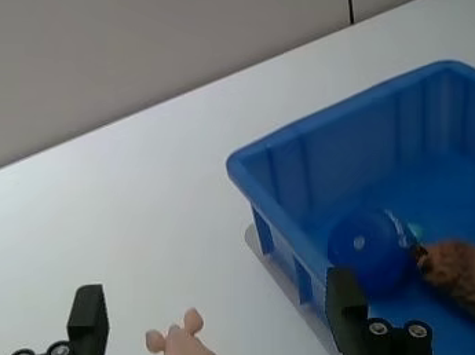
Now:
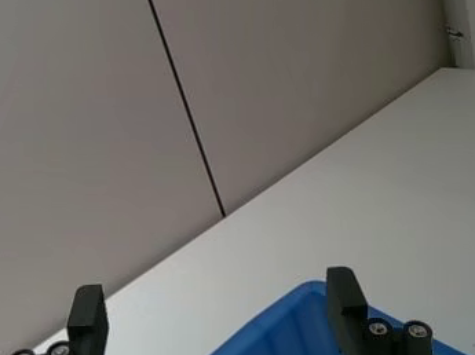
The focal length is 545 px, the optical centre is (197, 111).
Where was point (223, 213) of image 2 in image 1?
[352, 20]
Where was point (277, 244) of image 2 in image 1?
[407, 50]
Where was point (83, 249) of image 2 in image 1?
[219, 21]
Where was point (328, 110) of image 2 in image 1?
out of view
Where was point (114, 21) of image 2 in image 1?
out of view
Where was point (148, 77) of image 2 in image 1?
out of view
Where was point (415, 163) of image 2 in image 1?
out of view
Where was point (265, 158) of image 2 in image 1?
out of view
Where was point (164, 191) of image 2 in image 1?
out of view
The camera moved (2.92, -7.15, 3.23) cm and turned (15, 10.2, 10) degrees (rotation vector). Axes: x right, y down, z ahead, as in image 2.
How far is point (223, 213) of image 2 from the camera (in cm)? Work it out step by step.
Same point in image 1: (352, 20)
Lens distortion: small
Corrected for the turn = (352, 20) rotated by (-15, -10.2, -10) degrees = (245, 148)
Disparity in y = 148 - 213 = -65 px
Pixels from centre = 148 - 111 = 37 px
Depth = (focal length · move down - pixels from centre · move ahead) / disparity = (545 · (-7.15) - 37 · 3.23) / (-65) = (-3896.75 - 119.51) / (-65) = -4016.26 / (-65) = 61.8 cm
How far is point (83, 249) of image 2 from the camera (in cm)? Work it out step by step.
Same point in image 1: (219, 21)
Lens distortion: small
Corrected for the turn = (219, 21) rotated by (-15, -10.2, -10) degrees = (118, 170)
Disparity in y = 170 - 249 = -79 px
Pixels from centre = 170 - 111 = 59 px
Depth = (focal length · move down - pixels from centre · move ahead) / disparity = (545 · (-7.15) - 59 · 3.23) / (-79) = (-3896.75 - 190.57) / (-79) = -4087.32 / (-79) = 51.7 cm
